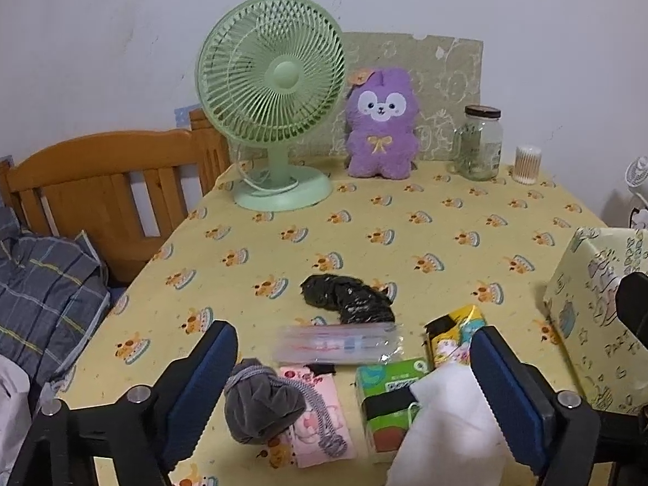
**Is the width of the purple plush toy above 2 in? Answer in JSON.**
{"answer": true}

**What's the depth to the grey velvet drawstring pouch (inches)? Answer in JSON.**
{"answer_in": 7.7}

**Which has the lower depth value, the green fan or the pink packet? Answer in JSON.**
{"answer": "pink packet"}

